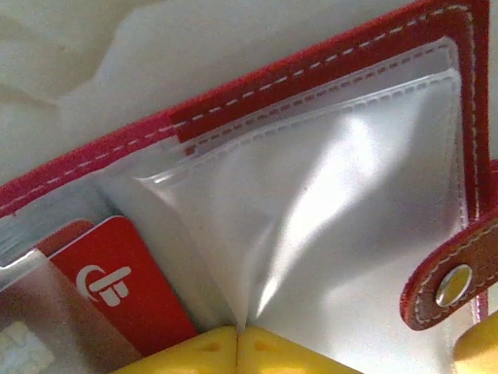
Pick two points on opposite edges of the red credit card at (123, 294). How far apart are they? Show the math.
Real size: about 1.4 cm
Edges: (100, 310), (160, 271)
Apparent size = sqrt((160 - 100)^2 + (310 - 271)^2) = 72 px
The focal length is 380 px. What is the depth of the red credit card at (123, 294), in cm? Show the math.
Depth = focal length * real size / apparent size = 380 * 1.4 / 72 = 7.4 cm
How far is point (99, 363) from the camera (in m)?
0.082
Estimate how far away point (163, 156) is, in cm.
6.9
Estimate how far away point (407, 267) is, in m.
0.098
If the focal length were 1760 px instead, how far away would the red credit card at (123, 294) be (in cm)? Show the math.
Depth = focal length * real size / apparent size = 1760 * 1.4 / 72 = 34.2 cm
